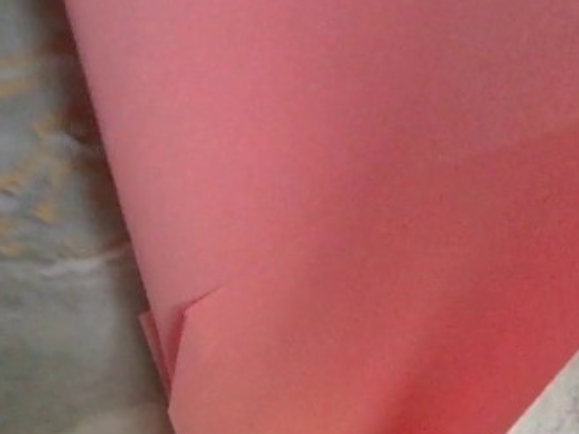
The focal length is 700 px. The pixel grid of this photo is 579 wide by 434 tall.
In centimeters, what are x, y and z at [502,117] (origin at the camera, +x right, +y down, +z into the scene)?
(2.6, -1.2, 8.2)

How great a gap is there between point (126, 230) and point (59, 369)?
0.045ft

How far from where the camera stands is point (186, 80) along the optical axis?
67 millimetres

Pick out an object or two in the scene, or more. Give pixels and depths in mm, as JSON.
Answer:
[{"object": "paper", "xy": [442, 103], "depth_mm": 80}]

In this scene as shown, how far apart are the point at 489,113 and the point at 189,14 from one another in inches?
1.46

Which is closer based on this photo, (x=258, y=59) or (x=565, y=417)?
(x=258, y=59)

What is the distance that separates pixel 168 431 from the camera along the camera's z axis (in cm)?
7.2

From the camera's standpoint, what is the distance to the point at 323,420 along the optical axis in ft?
0.262

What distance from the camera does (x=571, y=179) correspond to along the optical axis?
84mm

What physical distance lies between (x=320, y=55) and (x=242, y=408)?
0.125 ft

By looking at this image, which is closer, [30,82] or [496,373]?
[30,82]

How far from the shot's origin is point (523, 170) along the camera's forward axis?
0.083 metres

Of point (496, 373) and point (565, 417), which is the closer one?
point (496, 373)

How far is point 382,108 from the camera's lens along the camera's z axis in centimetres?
7.7

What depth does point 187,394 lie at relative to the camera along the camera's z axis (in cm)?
7.2

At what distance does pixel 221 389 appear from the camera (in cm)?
7.3

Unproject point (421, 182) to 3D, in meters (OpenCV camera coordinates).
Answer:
(0.015, -0.004, 0.080)

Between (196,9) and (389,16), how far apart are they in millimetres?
21
